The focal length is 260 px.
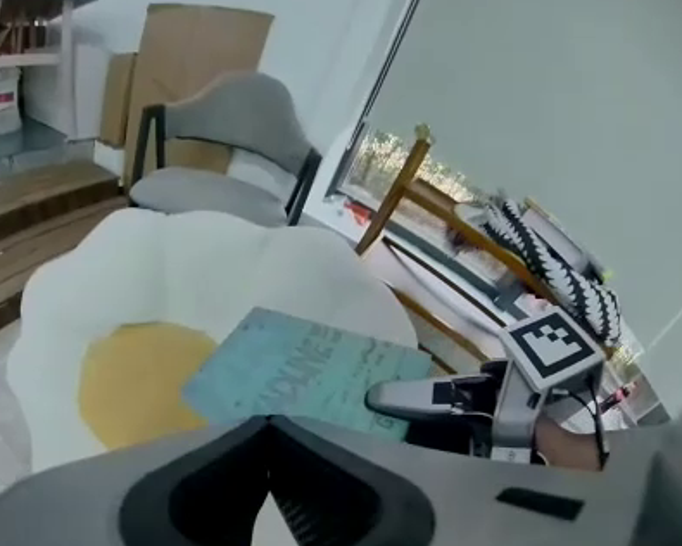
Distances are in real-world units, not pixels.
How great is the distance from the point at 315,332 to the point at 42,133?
1886 millimetres

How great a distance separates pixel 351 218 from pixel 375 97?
478mm

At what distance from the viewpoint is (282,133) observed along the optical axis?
0.829 meters

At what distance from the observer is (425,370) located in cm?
25.0

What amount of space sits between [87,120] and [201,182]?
3.382 feet

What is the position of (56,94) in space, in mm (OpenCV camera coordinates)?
(-1490, -1100, 748)

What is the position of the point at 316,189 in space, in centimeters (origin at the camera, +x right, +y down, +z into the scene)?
(-9.0, -34.6, 106.1)

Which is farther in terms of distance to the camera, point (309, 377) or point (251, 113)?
point (251, 113)

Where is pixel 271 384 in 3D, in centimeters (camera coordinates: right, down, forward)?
(-6.8, 11.8, 25.2)

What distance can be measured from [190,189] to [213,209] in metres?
0.133

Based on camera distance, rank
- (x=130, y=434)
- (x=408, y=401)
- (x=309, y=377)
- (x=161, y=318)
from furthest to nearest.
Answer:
1. (x=161, y=318)
2. (x=130, y=434)
3. (x=309, y=377)
4. (x=408, y=401)

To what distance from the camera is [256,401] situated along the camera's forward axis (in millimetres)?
237

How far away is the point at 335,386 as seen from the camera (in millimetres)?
246

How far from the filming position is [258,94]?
2.534 feet

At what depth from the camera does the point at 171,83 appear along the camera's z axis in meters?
0.797

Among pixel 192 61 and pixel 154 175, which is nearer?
pixel 154 175

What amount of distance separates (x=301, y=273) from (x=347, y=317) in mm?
138

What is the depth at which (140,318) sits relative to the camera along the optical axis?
47.0 centimetres

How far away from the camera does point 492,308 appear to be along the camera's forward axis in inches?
44.62

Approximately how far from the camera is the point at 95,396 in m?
0.306

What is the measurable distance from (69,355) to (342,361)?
1.745ft

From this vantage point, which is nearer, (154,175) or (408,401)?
(408,401)

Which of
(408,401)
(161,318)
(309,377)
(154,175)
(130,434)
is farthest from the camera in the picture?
(154,175)
